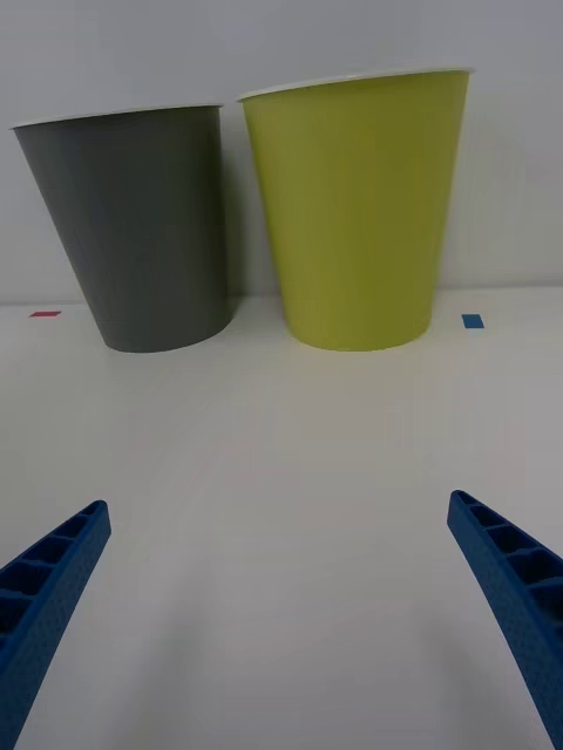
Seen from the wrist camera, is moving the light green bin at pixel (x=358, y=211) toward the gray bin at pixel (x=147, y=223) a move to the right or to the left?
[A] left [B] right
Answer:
[A] left
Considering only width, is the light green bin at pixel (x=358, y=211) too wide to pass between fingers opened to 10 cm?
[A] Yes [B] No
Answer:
[A] Yes
